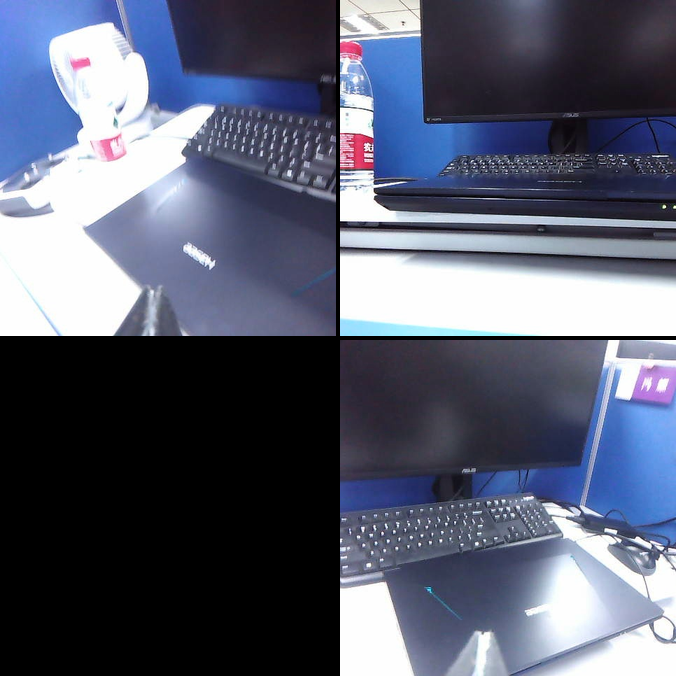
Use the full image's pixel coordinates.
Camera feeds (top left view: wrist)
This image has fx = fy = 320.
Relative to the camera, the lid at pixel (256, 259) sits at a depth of 35.0 centimetres.
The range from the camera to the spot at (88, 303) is 39.6 centimetres.
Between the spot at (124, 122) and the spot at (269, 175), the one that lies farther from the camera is the spot at (124, 122).
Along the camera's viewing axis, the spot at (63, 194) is 61.5 centimetres out.
